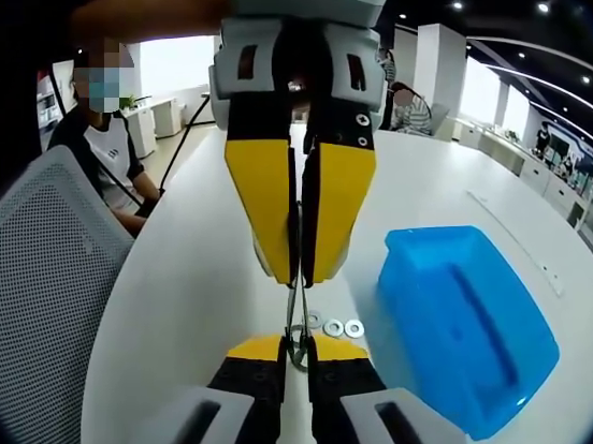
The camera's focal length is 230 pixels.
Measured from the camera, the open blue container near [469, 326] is 14.3 centimetres away.
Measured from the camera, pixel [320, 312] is 16.7 centimetres away.
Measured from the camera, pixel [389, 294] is 16.8 centimetres away.
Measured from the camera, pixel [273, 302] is 17.4 centimetres away.
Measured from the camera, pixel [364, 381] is 6.1 centimetres away.
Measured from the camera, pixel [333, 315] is 16.5 centimetres away.
